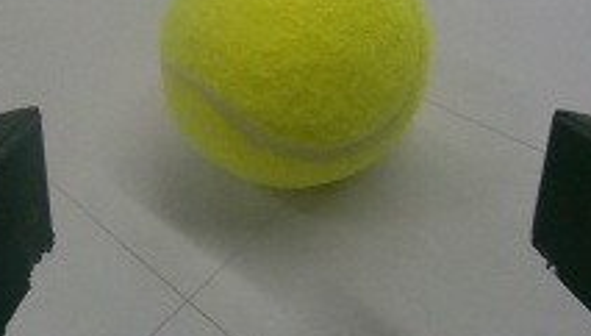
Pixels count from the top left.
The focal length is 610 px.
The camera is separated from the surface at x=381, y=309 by 14.3 cm.
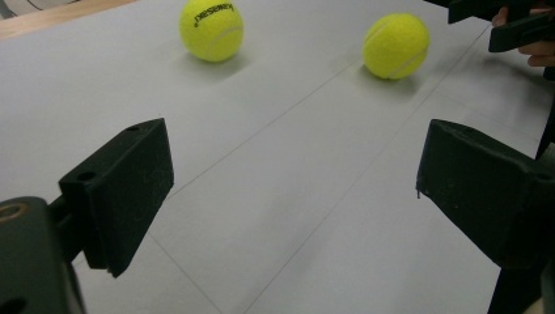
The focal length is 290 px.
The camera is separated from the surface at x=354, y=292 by 17.1 cm.
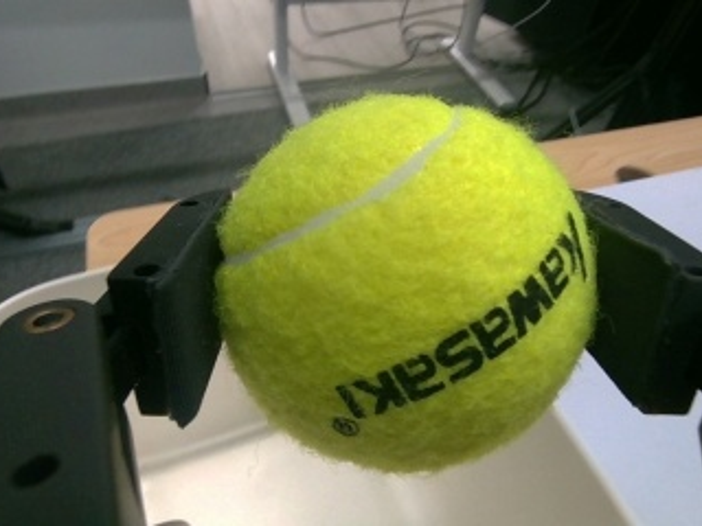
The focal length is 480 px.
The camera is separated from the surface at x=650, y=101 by 143.1 cm.
